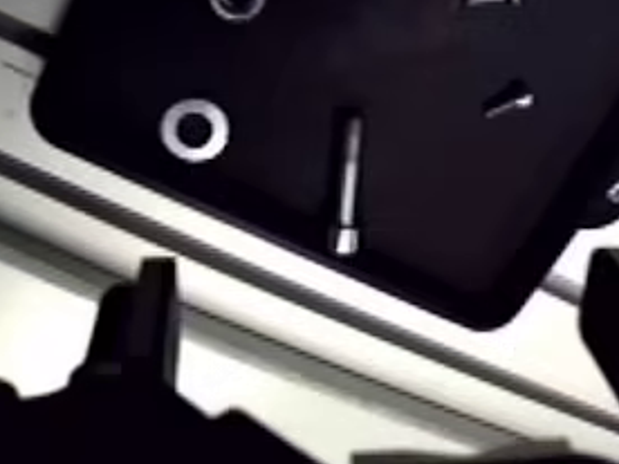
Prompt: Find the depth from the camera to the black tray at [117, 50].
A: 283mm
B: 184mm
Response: A

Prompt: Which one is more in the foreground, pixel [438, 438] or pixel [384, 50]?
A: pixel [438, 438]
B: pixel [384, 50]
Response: B

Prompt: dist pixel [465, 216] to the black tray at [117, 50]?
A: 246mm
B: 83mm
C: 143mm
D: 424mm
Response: C

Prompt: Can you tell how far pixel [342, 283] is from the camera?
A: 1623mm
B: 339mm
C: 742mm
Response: B

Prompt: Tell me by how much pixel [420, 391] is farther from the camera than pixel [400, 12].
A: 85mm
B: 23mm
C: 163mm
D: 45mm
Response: A

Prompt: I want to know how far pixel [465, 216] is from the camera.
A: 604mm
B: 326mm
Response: B

